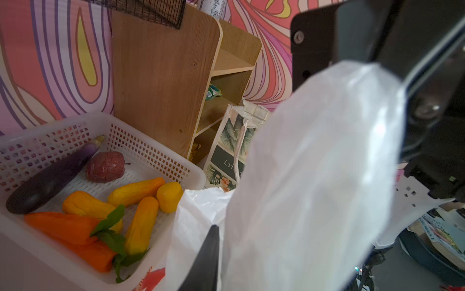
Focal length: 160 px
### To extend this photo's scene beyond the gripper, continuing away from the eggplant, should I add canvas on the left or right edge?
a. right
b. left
a

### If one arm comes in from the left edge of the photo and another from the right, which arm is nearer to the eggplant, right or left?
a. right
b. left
b

